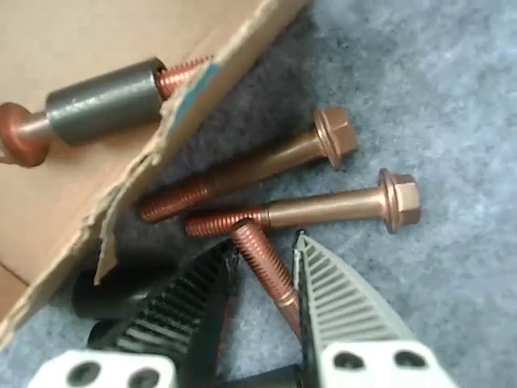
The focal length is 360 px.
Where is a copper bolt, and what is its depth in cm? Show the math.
Position in the image: (270, 274)
Edge pixels: (262, 285), (287, 269)
Apparent span = √((287 - 262)² + (285 - 269)²) = 30 px
Actual span ≈ 1.0 cm
Distance from the camera = focal length · actual span / apparent span = 360 · 1.0 / 30 = 12.0 cm
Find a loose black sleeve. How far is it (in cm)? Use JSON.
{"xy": [101, 295], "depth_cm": 12.7}
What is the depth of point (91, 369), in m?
0.074
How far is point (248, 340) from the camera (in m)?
0.142
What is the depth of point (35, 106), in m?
0.127
